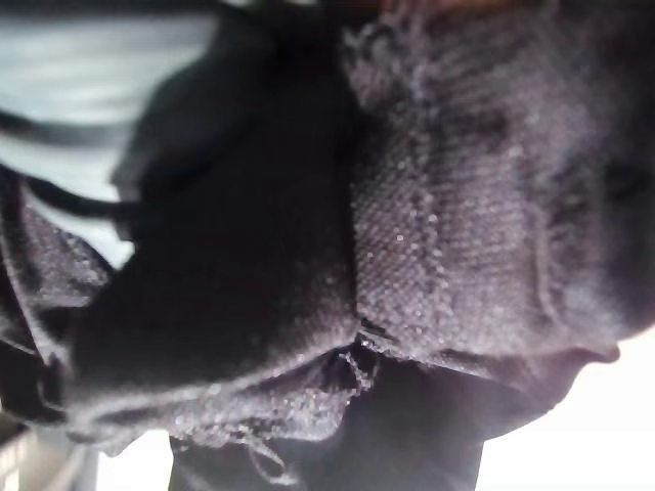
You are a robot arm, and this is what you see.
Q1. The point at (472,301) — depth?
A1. 57 millimeters

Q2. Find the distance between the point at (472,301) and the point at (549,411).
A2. 56 millimeters

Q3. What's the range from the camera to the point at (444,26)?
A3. 46 millimeters

